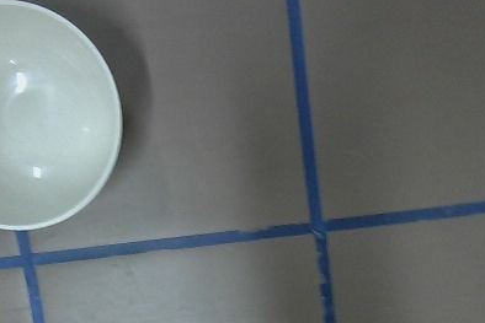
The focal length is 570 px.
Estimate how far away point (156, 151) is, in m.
0.453
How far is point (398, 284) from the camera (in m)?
0.464
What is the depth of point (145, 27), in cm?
43.9
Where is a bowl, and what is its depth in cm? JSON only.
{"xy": [11, 114], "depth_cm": 45.1}
